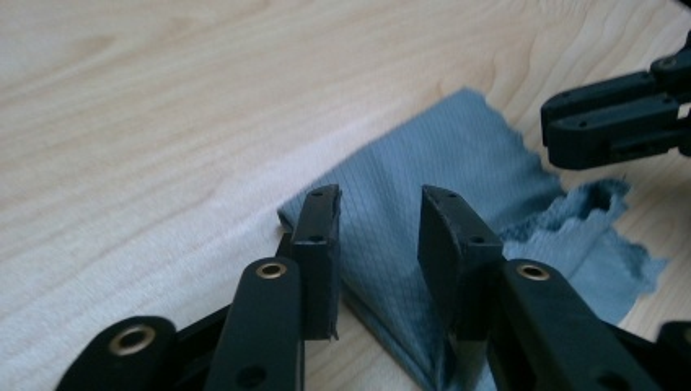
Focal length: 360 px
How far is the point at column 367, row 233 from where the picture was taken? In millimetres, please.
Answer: 112 mm.
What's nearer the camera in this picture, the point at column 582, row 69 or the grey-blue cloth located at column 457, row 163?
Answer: The grey-blue cloth located at column 457, row 163.
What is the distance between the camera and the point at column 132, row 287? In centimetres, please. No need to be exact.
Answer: 11 cm.
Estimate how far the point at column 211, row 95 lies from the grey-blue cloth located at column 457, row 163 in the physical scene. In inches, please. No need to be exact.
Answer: 4 in.
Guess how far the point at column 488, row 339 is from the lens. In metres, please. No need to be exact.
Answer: 0.07 m.
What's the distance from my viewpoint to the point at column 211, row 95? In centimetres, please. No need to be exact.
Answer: 16 cm.
